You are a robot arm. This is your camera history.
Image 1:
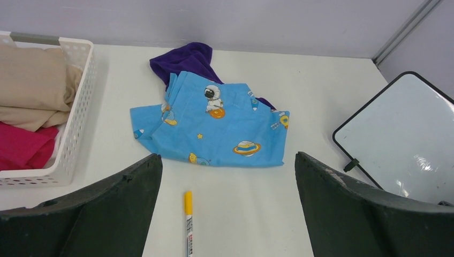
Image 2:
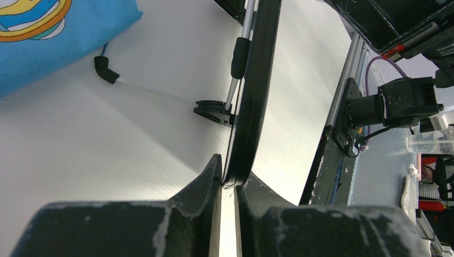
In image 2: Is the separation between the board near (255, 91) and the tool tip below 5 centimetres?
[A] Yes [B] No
[B]
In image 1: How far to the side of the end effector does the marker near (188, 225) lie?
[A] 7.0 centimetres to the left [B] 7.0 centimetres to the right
[A]
